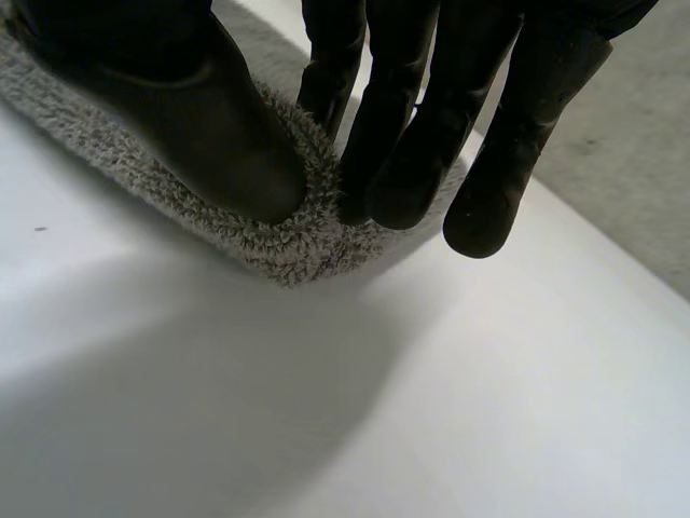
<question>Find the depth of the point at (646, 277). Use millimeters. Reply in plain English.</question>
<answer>The z-distance from the camera to the point at (646, 277) is 507 mm.</answer>
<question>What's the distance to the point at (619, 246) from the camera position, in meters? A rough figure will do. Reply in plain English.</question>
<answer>The point at (619, 246) has a depth from the camera of 0.56 m.</answer>
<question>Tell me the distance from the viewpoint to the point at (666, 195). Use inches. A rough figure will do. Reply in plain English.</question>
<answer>The point at (666, 195) has a depth from the camera of 20 in.</answer>
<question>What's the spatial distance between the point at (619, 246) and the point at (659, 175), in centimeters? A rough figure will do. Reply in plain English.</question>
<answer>Between the point at (619, 246) and the point at (659, 175), the distance is 10 cm.</answer>
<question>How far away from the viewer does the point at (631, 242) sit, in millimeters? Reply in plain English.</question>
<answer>From the viewpoint of this photo, the point at (631, 242) is 552 mm away.</answer>
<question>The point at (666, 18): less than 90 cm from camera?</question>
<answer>Yes</answer>
